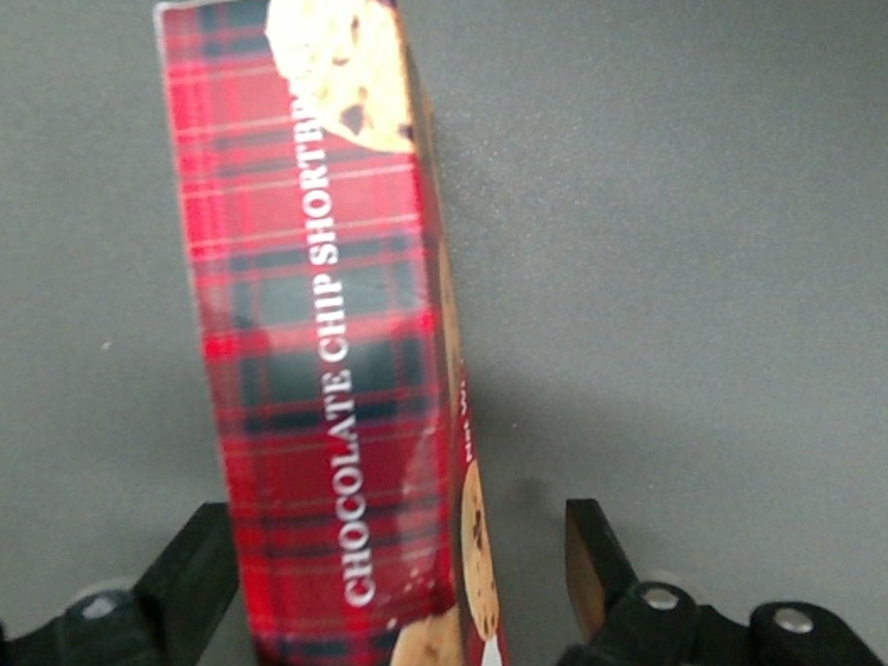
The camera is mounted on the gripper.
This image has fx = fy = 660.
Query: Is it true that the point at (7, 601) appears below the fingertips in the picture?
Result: Yes.
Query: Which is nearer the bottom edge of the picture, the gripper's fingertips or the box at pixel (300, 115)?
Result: The gripper's fingertips are nearer the bottom of the picture than the box at pixel (300, 115).
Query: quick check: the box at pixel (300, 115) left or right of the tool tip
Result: In this image, the box at pixel (300, 115) sits on the gripper's left.
